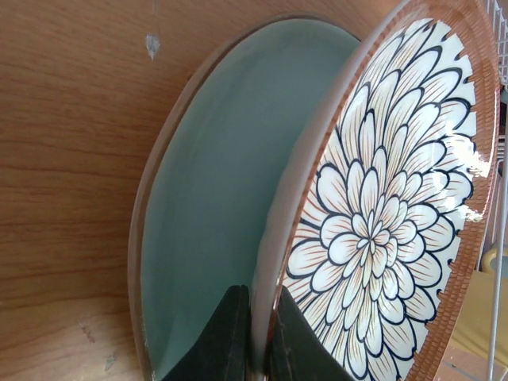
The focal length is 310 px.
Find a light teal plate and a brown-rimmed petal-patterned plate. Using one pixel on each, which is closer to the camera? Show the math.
Light teal plate: at (200, 216), depth: about 10.5 cm
Brown-rimmed petal-patterned plate: at (373, 237), depth: about 16.3 cm
Compare the depths: 10.5 < 16.3
Answer: light teal plate
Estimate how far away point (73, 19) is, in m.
0.091
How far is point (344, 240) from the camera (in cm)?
14.6
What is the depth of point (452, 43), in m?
0.141
